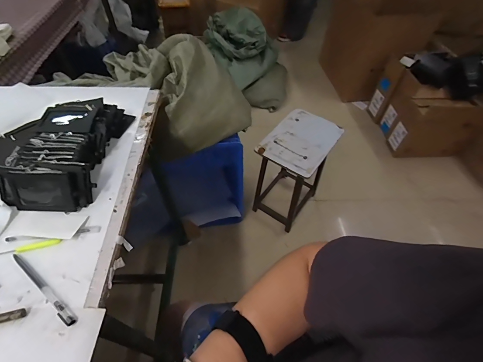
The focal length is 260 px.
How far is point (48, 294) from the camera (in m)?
0.371
